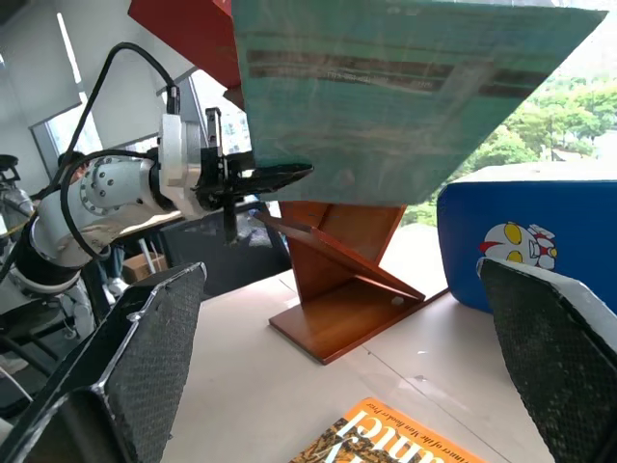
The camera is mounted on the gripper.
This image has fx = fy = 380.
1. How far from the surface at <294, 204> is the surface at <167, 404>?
Best guess: 518 mm.
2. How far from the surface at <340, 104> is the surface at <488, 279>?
Best guess: 194 mm.
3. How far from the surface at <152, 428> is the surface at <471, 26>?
Best guess: 221 mm.
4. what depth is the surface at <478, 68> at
Close to 226 mm.
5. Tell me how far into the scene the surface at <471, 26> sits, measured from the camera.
Roughly 194 mm from the viewpoint.
